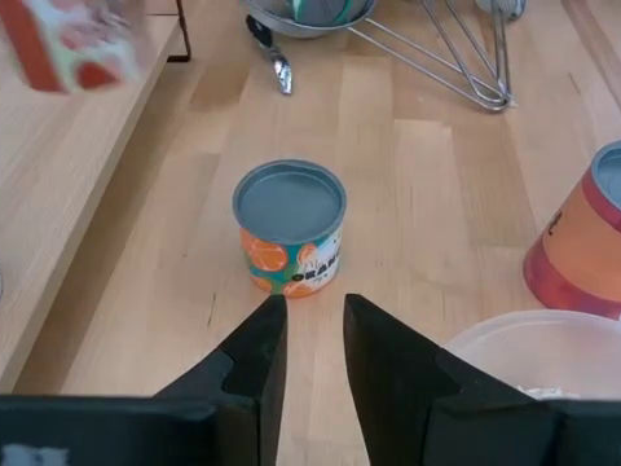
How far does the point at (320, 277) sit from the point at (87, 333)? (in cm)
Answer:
14.6cm
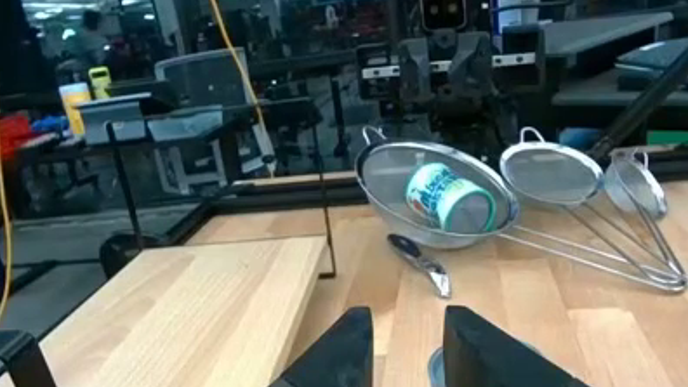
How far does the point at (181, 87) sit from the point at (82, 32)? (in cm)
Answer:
115.1cm
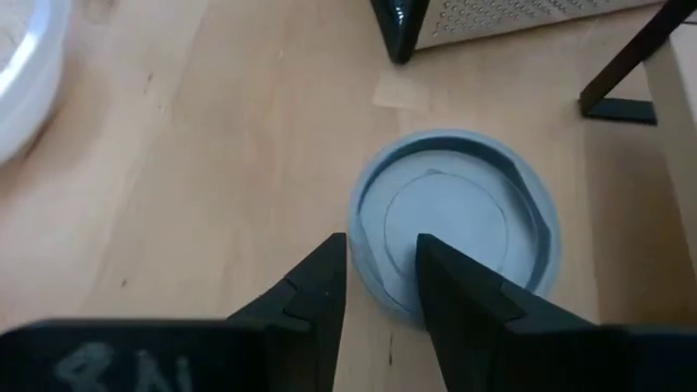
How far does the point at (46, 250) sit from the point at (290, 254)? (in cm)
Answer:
9.6cm
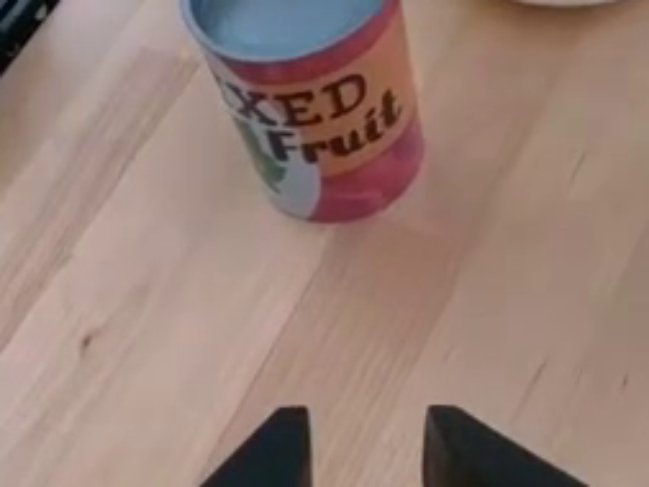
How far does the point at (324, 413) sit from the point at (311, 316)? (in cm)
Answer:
3.6cm
